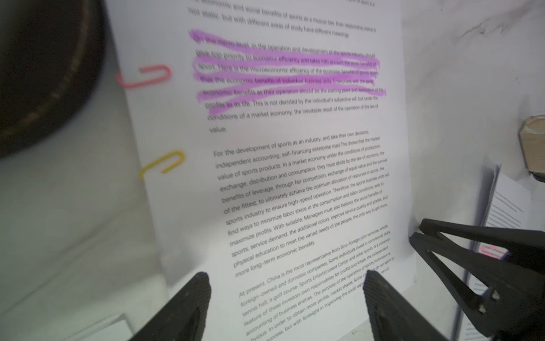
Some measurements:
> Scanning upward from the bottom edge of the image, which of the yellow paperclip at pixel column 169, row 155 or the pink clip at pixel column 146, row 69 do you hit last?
The pink clip
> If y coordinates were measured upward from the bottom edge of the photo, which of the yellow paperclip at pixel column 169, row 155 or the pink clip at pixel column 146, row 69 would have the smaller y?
The yellow paperclip
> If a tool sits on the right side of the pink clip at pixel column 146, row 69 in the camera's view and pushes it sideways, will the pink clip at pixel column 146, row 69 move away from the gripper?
Yes
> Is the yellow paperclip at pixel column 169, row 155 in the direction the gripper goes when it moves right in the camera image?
No
